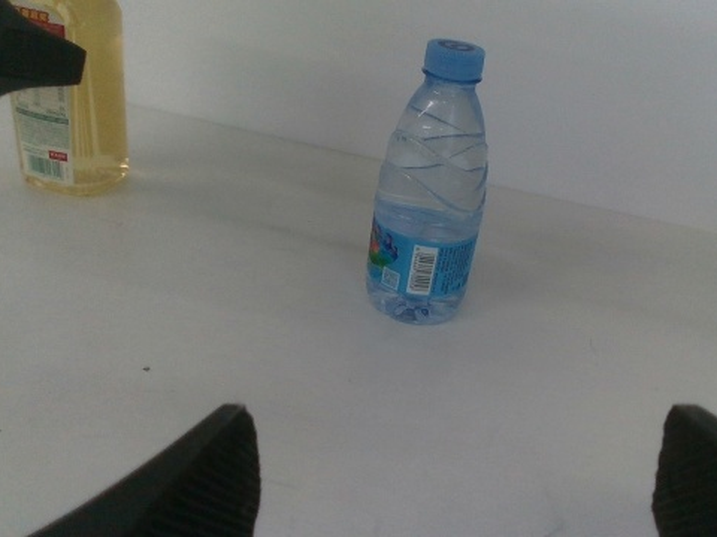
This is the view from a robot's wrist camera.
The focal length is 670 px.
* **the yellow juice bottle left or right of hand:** left
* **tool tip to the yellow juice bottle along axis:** 35 centimetres
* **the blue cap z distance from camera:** 35 centimetres
